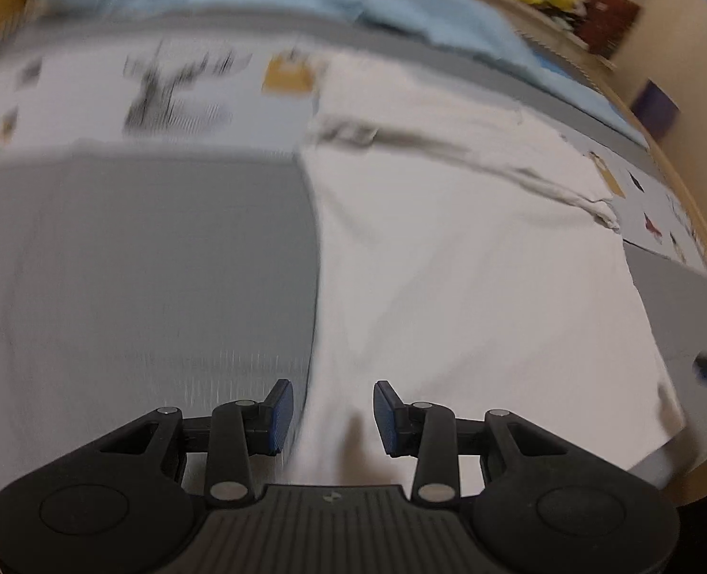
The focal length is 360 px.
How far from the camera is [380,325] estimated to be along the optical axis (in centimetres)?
25.7

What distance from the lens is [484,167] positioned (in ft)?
1.328

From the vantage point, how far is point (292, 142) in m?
0.331

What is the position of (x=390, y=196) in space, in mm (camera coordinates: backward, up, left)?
(-327, 85, -35)

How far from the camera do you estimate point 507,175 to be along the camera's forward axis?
414 mm

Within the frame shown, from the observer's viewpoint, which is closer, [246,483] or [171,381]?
[246,483]

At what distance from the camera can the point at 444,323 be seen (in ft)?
0.890

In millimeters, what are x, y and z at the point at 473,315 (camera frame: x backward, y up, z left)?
(-282, -23, -99)

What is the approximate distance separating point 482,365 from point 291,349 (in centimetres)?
14.6

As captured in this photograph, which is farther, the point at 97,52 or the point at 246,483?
the point at 97,52

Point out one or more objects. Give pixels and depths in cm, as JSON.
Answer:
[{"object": "white garment", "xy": [464, 270], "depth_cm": 30.3}, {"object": "printed bedcover", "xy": [179, 99], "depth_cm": 32.7}]

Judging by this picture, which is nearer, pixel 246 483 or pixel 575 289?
pixel 246 483

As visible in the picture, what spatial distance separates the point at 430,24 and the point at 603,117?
578 millimetres

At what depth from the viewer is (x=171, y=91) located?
33.2 cm

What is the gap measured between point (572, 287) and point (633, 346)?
0.420ft

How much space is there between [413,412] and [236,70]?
1.479 ft

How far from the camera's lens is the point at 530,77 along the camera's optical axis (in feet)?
2.153

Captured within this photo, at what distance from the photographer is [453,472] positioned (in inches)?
2.67
